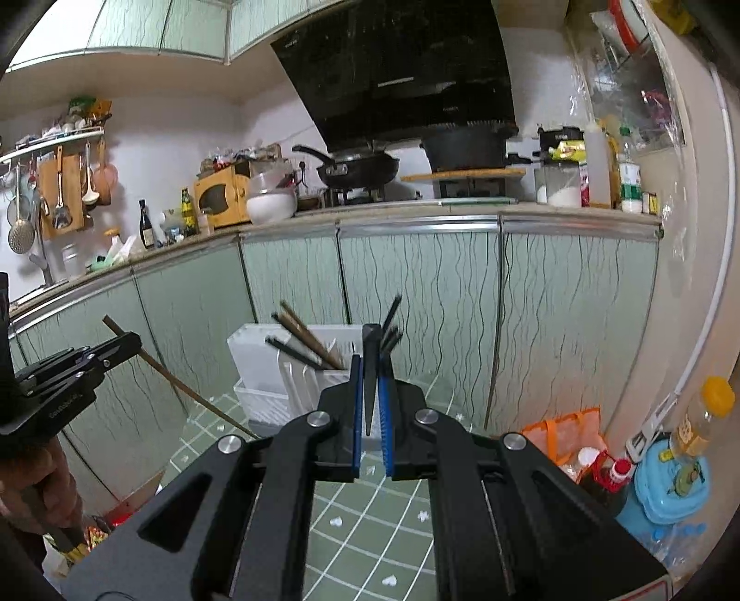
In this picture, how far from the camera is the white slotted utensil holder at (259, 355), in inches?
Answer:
About 15.2 in.
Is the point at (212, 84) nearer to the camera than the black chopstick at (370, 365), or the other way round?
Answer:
The black chopstick at (370, 365) is the nearer one.
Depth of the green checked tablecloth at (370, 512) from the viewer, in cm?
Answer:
About 28.9 cm from the camera.
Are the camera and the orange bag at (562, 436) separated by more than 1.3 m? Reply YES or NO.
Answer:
NO
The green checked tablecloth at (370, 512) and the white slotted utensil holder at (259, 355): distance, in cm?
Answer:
26.9 cm
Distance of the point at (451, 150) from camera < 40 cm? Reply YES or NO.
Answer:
NO
